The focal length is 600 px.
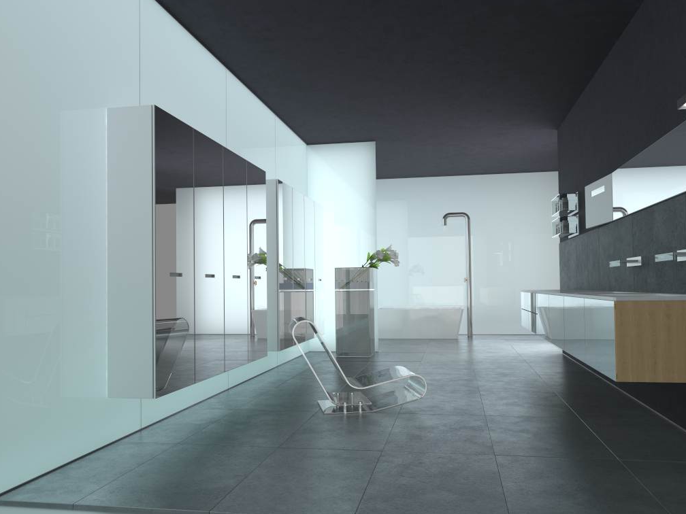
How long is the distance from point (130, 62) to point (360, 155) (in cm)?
623

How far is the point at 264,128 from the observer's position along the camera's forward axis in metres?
8.58

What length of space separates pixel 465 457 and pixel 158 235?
2.75 metres

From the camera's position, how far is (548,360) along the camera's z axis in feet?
30.1

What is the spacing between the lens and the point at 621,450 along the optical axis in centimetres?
420

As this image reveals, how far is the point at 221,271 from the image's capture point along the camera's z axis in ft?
19.1

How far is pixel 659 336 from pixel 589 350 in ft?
2.74

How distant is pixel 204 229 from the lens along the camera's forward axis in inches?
214

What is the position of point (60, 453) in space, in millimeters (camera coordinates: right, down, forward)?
(-1881, 1309, 4004)

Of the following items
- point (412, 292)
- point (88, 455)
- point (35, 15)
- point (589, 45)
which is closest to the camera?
point (35, 15)

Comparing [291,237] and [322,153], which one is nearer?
[291,237]

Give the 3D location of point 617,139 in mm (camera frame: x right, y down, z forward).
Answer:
(2986, -1276, 6578)

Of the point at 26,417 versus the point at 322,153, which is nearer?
the point at 26,417

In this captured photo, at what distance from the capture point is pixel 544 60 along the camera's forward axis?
23.2 ft

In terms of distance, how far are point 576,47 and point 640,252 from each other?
248cm

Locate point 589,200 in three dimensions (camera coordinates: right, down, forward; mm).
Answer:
(3041, -700, 7442)

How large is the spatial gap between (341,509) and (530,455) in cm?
161

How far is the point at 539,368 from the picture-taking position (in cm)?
831

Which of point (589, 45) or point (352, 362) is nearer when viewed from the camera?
point (589, 45)

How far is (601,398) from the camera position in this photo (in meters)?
6.13

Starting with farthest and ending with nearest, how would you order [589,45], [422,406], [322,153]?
[322,153] → [589,45] → [422,406]

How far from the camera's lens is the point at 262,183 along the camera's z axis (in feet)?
23.4

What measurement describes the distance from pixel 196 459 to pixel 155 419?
1.32 meters
